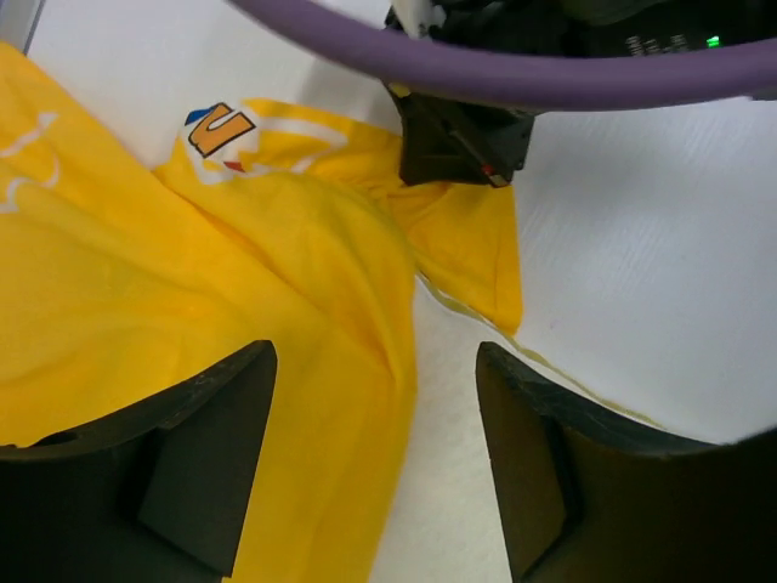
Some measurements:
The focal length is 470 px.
How far must the fingertips go to be at the pillowcase at (183, 305)?
A. 5 cm
B. 21 cm
C. 42 cm
D. 11 cm
B
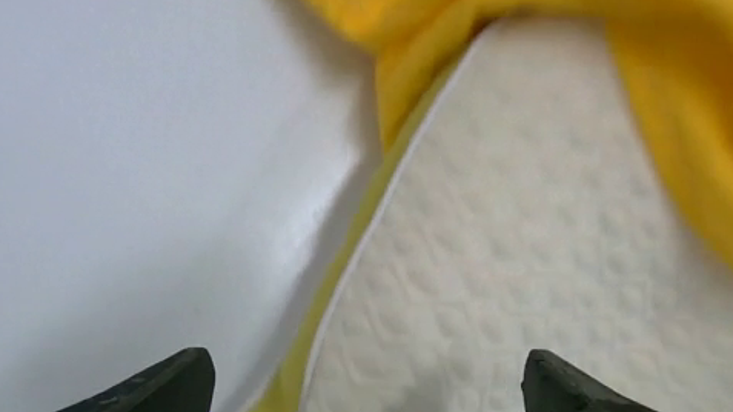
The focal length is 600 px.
How far must the fingertips go to be at the pillowcase at (630, 26)?
A. 39 cm
B. 15 cm
C. 24 cm
D. 10 cm
B
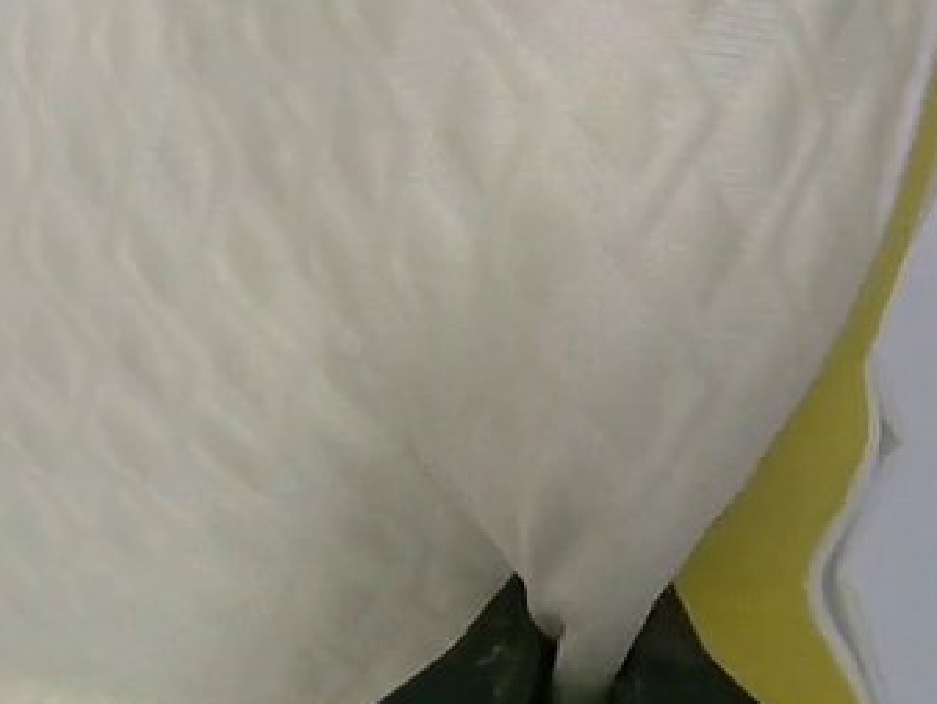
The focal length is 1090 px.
How far must the fingertips go to be at the pillow at (292, 212)?
A. 11 cm
B. 35 cm
C. 20 cm
A
